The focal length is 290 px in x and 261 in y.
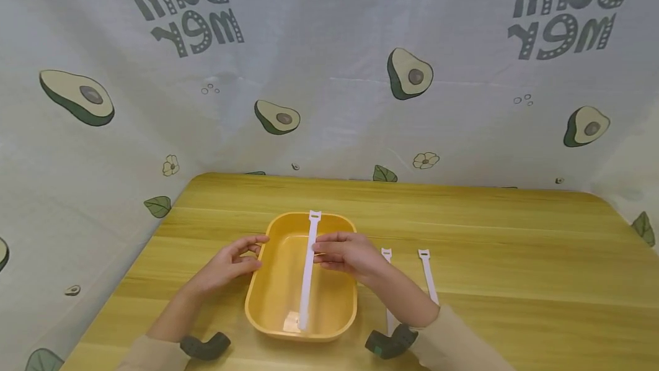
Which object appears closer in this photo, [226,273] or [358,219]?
[226,273]

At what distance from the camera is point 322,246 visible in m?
0.438

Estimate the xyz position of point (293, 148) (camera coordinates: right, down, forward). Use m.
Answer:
(-0.085, -0.097, 0.678)

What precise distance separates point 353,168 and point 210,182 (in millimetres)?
351

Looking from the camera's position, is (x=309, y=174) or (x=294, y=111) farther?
(x=309, y=174)

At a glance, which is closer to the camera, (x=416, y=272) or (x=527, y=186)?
(x=416, y=272)

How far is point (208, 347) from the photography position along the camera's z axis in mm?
395

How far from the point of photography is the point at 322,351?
0.421 meters

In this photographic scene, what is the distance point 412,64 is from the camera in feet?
1.687

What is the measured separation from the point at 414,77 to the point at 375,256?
0.361 meters

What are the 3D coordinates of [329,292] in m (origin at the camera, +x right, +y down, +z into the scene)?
(-0.001, 0.203, 0.494)

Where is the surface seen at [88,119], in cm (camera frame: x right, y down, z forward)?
(-35.8, -10.9, 42.2)

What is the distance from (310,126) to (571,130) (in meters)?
0.520

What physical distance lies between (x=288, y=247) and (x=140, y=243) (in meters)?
0.293

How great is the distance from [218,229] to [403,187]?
43.2 cm

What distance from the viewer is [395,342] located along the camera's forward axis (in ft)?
1.192

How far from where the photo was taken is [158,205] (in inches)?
23.88

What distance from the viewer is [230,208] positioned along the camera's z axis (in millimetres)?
637

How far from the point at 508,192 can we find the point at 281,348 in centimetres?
60.2

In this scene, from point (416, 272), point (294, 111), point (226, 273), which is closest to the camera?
point (226, 273)

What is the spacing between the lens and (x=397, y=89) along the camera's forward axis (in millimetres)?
542

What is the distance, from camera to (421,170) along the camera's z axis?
69.2 cm

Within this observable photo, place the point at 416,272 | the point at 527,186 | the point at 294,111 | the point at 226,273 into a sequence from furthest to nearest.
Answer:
the point at 527,186 → the point at 294,111 → the point at 416,272 → the point at 226,273
